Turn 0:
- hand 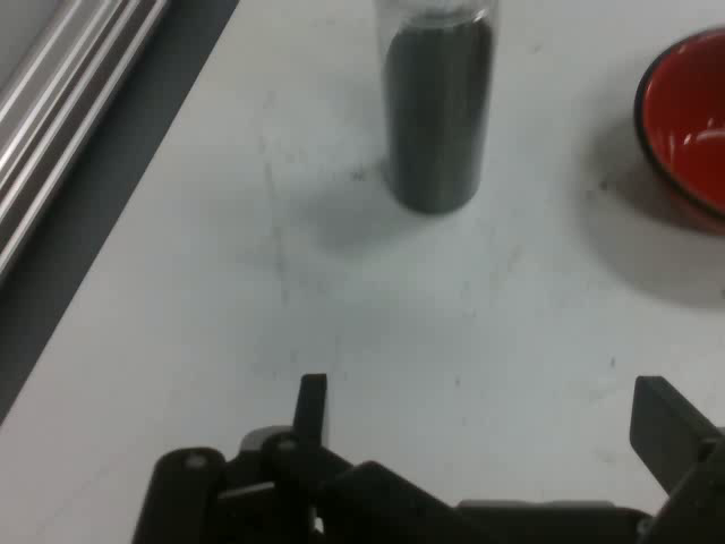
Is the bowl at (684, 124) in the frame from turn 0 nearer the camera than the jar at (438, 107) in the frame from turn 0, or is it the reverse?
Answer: the jar
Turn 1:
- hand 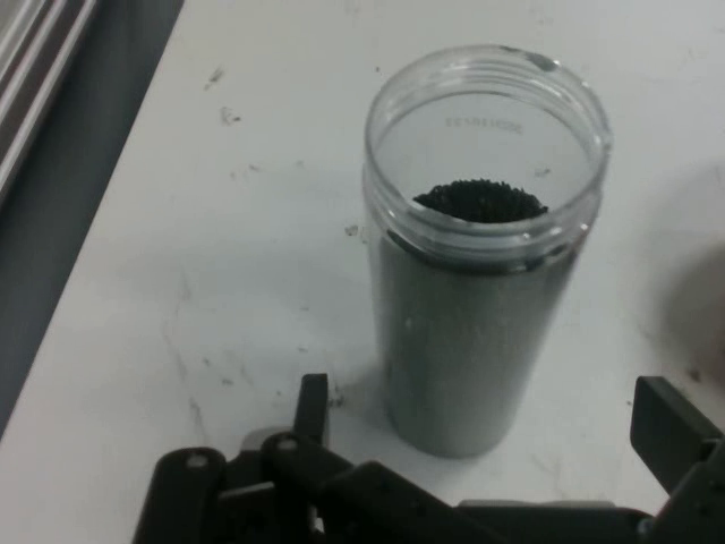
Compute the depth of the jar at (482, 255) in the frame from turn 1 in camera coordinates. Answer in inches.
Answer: approx. 6.8 in
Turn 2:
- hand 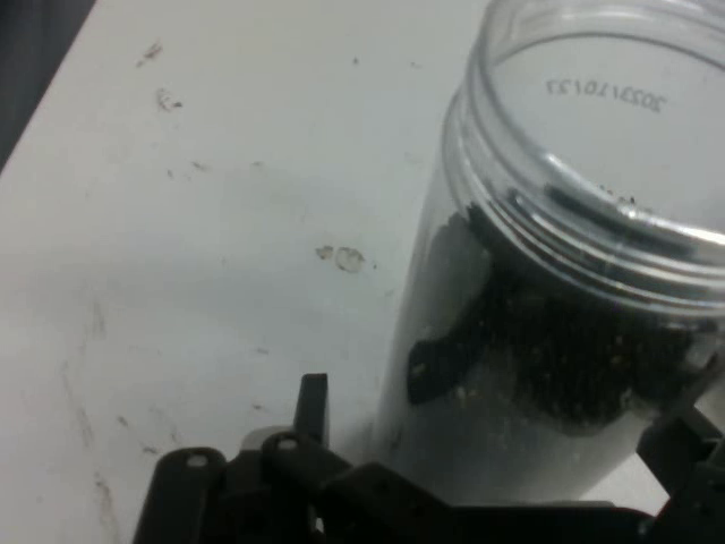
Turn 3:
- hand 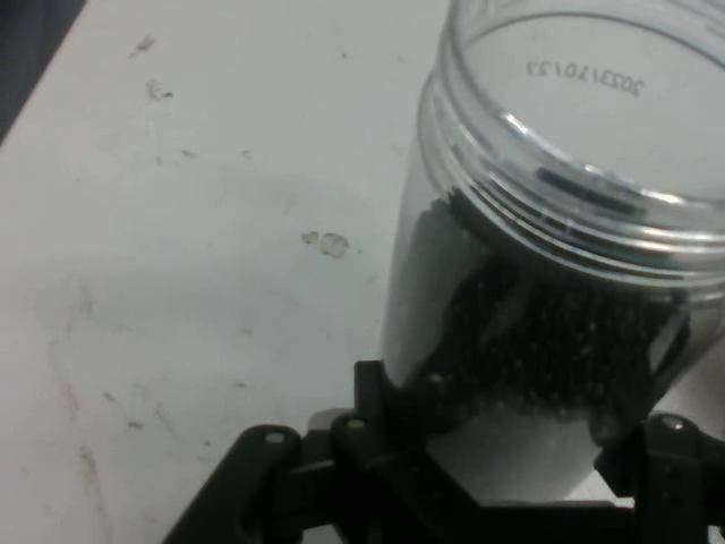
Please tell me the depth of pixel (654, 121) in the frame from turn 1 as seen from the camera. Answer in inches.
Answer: approx. 15.6 in
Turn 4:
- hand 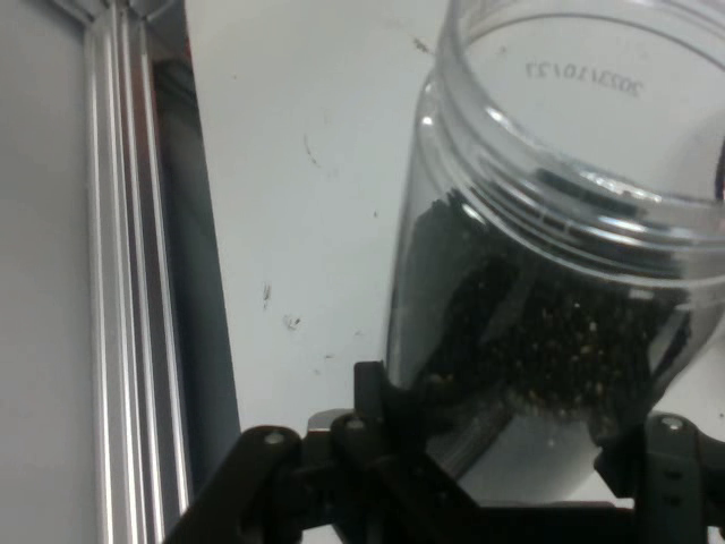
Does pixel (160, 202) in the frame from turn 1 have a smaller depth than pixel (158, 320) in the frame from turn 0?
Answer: yes
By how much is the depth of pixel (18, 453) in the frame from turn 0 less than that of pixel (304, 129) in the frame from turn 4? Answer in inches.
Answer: 5.3 in
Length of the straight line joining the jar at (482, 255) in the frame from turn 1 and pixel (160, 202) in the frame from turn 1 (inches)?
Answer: approx. 10.1 in
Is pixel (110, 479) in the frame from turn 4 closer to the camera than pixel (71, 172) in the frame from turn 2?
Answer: no
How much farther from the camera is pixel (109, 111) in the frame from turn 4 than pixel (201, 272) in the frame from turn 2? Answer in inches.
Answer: 19.4 in
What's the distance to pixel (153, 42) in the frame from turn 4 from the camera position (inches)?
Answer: approx. 34.9 in
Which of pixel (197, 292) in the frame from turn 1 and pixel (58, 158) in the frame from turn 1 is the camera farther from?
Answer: pixel (58, 158) in the frame from turn 1
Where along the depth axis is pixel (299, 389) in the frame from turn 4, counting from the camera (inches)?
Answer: approx. 18.1 in
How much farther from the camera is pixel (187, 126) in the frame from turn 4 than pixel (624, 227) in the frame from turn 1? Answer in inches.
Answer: 22.9 in
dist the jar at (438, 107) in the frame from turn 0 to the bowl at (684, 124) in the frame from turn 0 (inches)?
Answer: approx. 7.7 in
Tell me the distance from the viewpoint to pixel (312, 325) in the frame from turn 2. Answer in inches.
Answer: approx. 10.5 in
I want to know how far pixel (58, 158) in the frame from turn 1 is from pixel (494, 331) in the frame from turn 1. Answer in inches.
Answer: approx. 17.7 in
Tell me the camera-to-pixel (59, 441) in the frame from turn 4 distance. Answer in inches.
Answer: approx. 22.7 in
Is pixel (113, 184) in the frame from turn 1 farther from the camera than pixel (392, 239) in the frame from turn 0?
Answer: no
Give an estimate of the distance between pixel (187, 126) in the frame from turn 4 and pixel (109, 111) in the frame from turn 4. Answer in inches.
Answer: approx. 7.2 in
